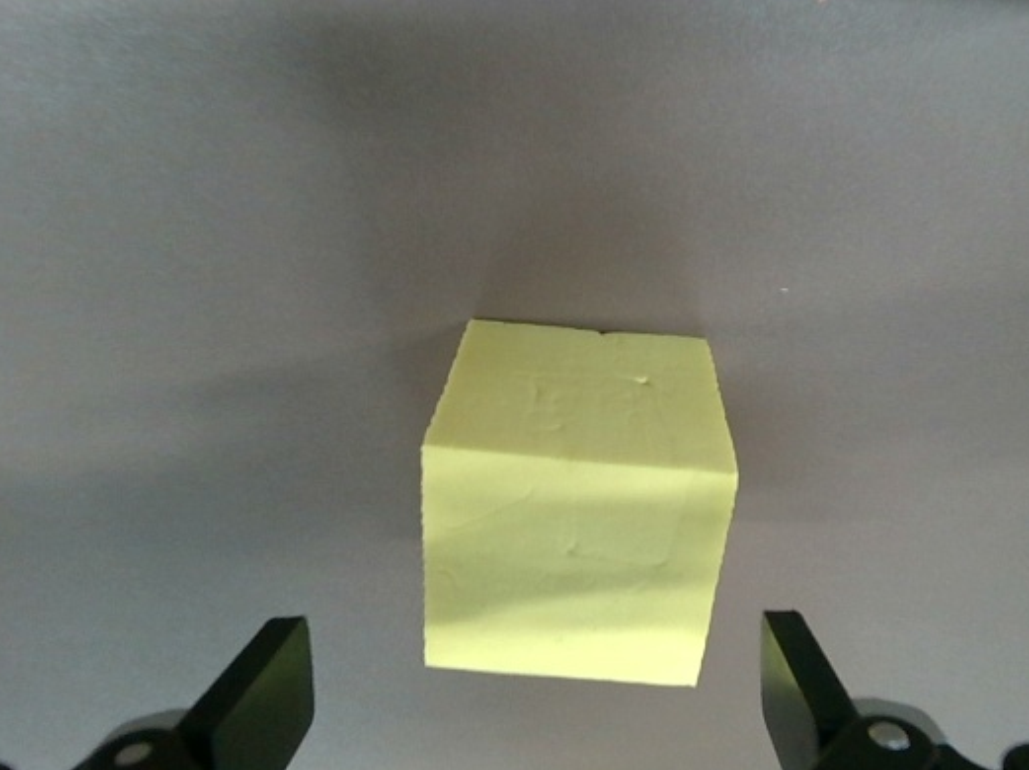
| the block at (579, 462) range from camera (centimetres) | 15 |
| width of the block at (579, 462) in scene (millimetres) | 61 |
